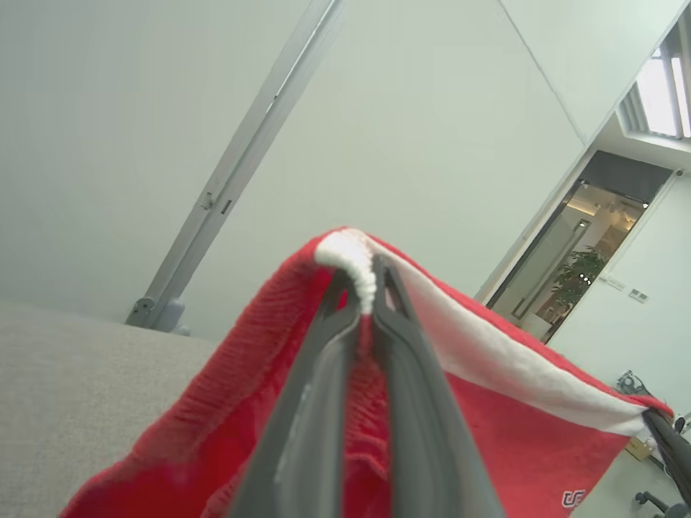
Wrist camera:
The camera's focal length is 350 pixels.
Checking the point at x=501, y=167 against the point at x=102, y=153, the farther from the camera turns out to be the point at x=501, y=167.
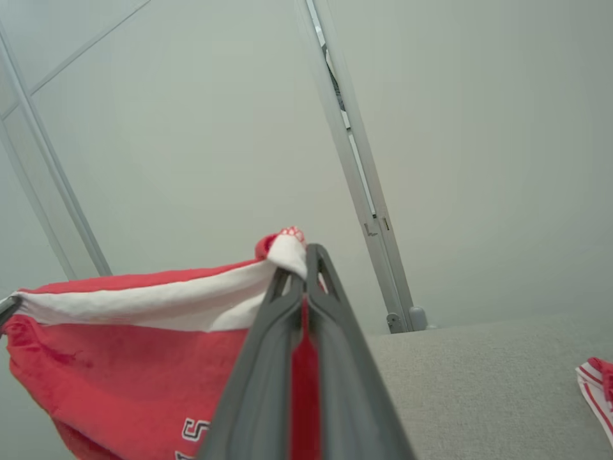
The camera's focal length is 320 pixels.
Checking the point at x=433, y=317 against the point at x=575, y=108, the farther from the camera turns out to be the point at x=433, y=317.
